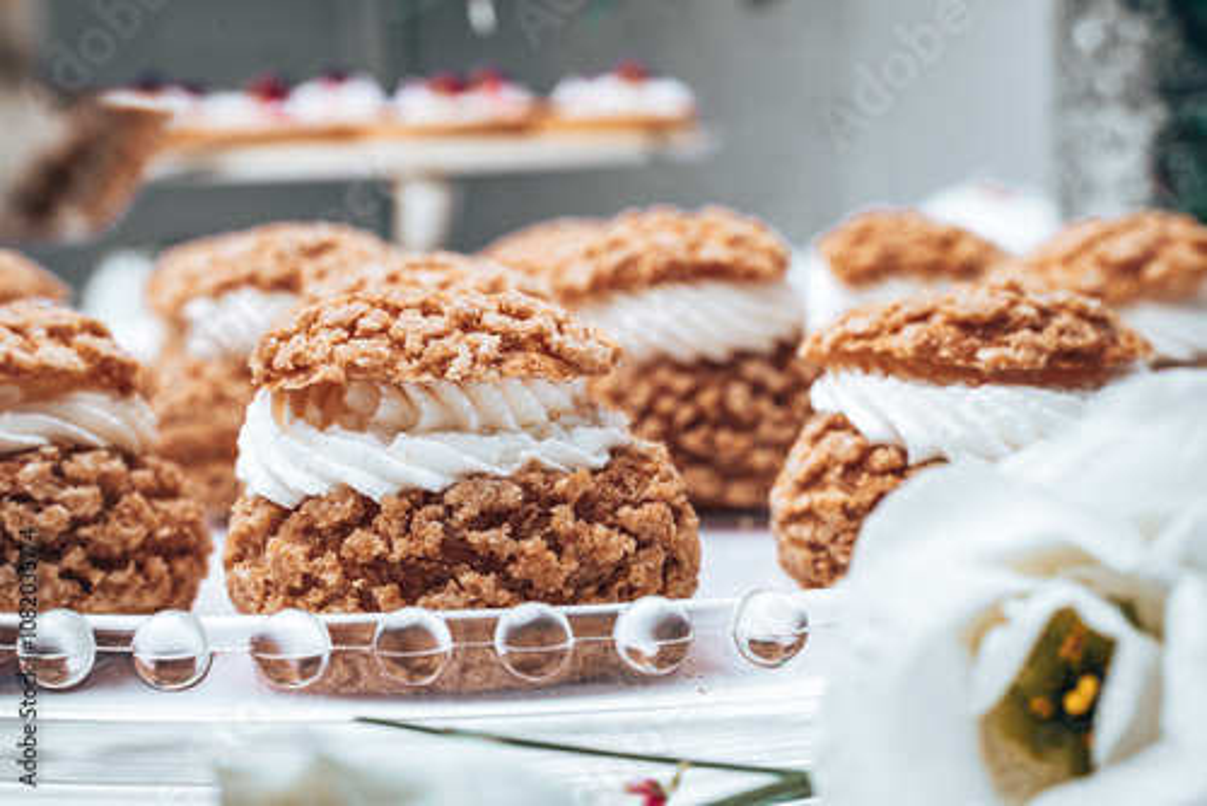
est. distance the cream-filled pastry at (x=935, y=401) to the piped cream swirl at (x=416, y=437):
8.1cm
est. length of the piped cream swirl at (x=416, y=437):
5.3cm
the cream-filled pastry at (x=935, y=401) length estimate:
5.9cm
